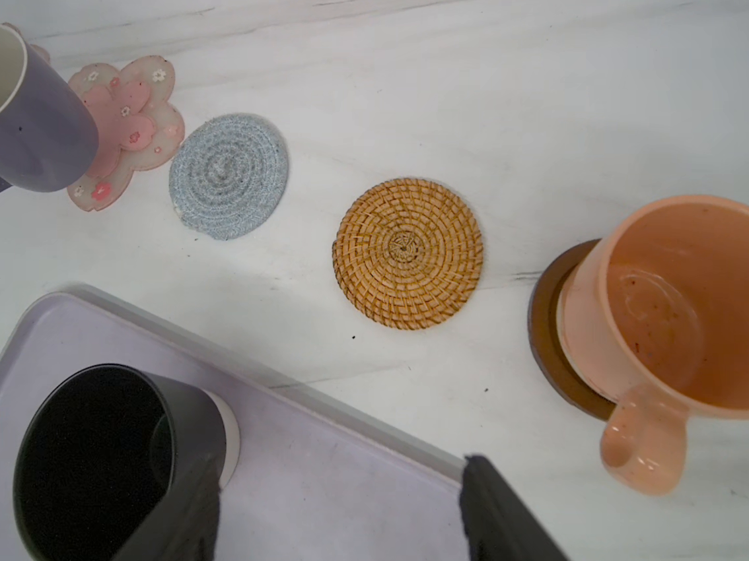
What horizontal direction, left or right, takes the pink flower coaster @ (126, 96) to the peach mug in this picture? right
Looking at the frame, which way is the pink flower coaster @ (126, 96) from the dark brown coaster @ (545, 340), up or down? up
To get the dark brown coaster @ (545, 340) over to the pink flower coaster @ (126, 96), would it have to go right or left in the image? left
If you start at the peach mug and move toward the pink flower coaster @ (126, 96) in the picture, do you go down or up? up
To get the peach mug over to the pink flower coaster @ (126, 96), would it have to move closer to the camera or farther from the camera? farther
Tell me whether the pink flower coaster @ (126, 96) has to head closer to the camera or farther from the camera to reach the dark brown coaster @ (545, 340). closer
